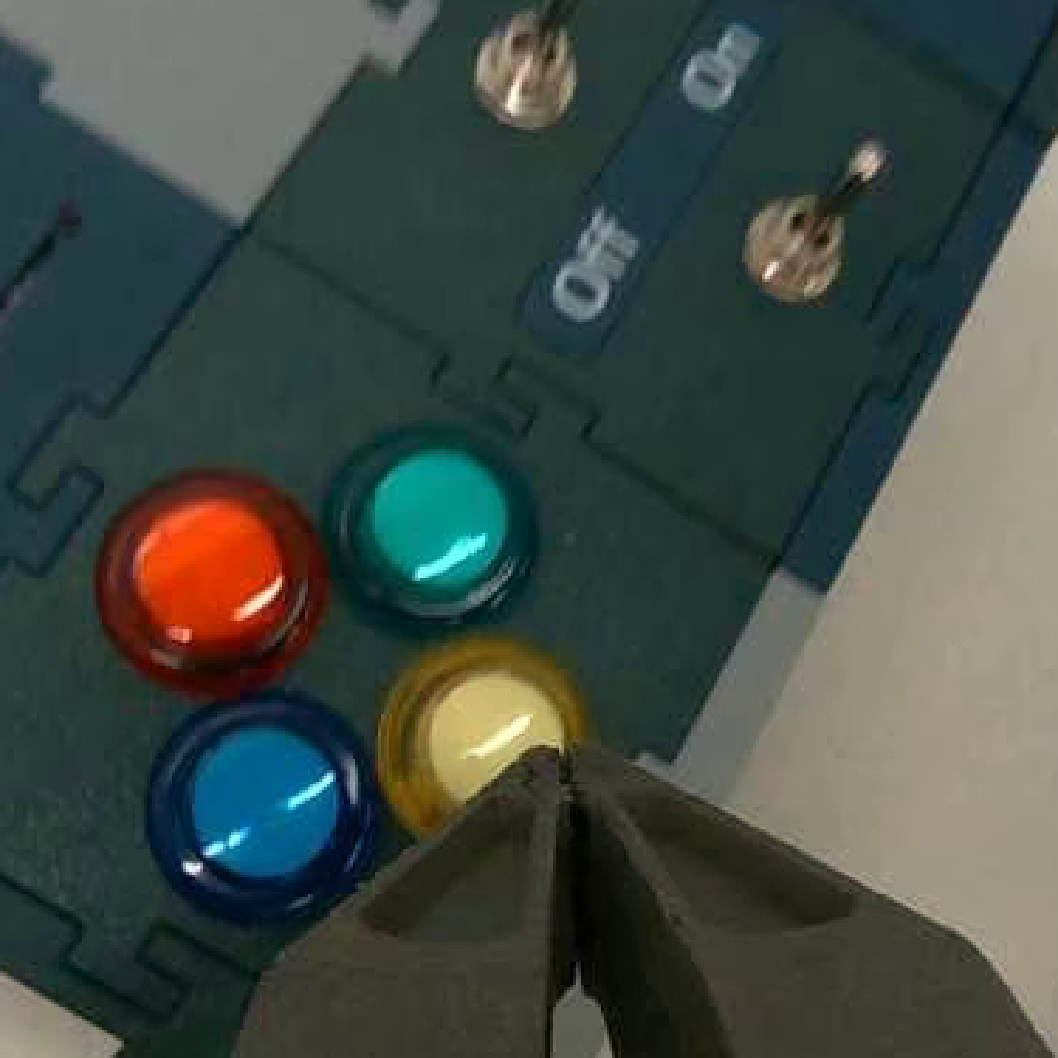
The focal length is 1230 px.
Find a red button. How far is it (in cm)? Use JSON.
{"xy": [210, 579], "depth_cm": 17.0}
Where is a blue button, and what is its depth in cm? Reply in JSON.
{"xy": [263, 802], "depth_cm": 16.7}
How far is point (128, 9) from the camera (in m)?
0.191
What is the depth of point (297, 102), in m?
0.194
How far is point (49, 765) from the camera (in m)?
0.169
